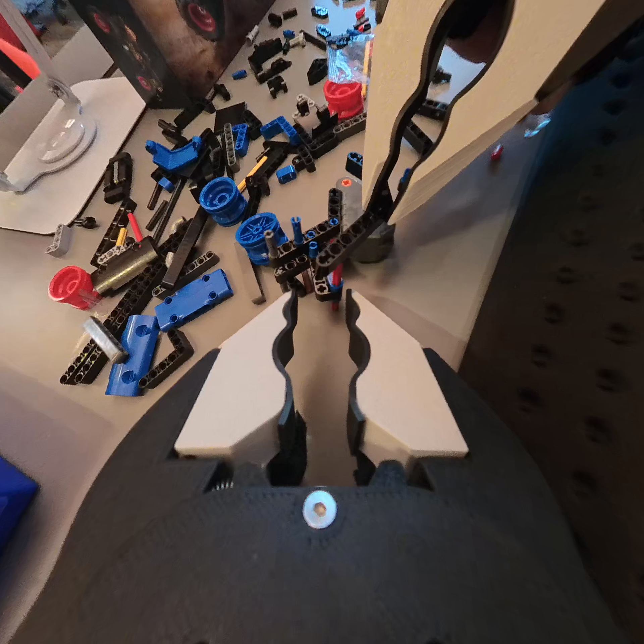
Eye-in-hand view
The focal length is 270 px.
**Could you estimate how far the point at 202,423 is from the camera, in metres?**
0.069

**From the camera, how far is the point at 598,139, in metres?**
0.147

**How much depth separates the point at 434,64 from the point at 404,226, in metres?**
0.061

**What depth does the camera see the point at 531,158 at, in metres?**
0.175

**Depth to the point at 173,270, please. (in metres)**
0.191

